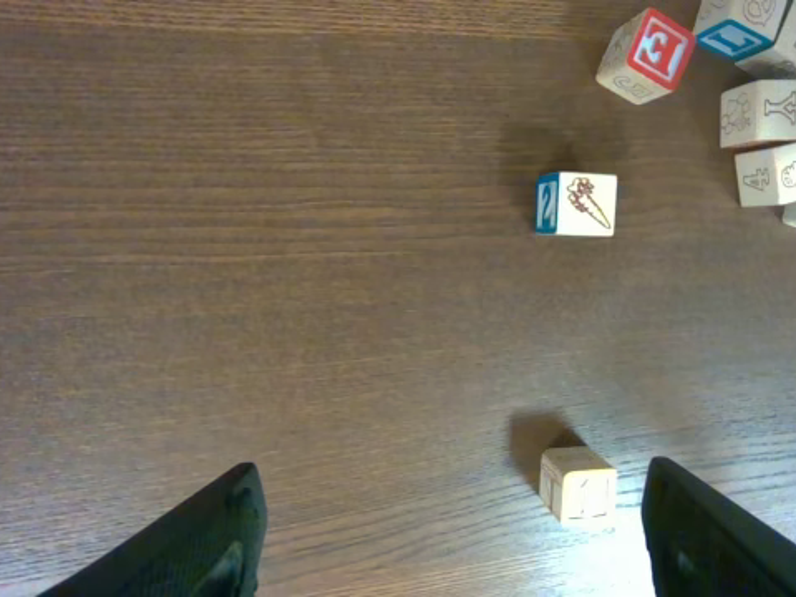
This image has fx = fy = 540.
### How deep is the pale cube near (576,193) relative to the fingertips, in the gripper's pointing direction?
18 centimetres.

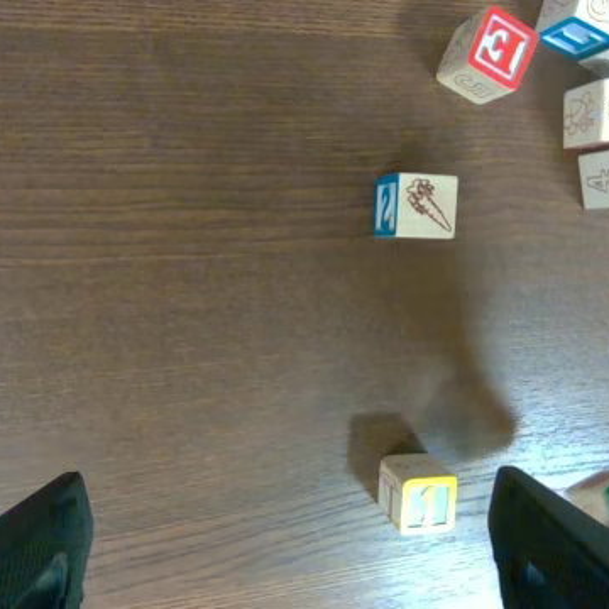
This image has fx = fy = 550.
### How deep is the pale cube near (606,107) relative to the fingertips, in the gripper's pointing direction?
22 centimetres.

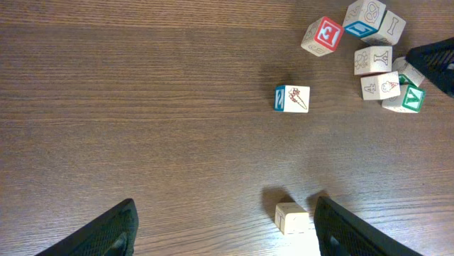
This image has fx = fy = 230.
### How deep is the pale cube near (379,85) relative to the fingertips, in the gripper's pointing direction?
21 centimetres.

